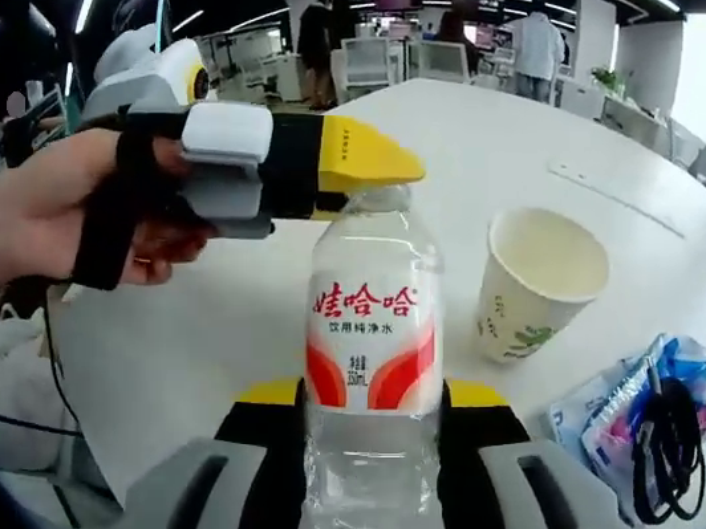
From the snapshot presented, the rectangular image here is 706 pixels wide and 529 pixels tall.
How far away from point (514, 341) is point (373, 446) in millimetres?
100

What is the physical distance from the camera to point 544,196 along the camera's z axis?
0.905ft

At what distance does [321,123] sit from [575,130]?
2.421ft

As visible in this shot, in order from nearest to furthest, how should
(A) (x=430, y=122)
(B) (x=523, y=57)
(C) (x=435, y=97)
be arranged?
(A) (x=430, y=122) < (C) (x=435, y=97) < (B) (x=523, y=57)

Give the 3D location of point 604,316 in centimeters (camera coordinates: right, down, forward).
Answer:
(20.7, 4.5, 16.0)

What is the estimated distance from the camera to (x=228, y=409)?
0.15 metres

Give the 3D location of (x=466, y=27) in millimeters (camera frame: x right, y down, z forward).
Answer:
(1206, -2635, 2070)

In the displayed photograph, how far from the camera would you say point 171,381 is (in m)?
0.16

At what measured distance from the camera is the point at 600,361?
136mm

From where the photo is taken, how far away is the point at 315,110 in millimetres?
3138

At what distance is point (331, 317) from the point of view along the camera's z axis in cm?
8.4

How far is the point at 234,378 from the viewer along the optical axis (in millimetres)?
165

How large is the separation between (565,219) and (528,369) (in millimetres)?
98

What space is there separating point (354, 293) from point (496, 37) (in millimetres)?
3488

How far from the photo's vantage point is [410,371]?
7.6 cm

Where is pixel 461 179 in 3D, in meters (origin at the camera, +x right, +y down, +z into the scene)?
(0.128, -0.102, 0.307)

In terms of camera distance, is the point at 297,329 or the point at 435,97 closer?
the point at 297,329

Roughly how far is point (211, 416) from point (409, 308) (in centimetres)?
15.4

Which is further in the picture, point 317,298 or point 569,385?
point 569,385

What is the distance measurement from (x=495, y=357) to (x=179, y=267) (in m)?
0.29

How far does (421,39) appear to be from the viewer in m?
2.37

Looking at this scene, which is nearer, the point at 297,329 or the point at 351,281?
the point at 351,281

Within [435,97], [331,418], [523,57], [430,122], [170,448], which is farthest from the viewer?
[523,57]
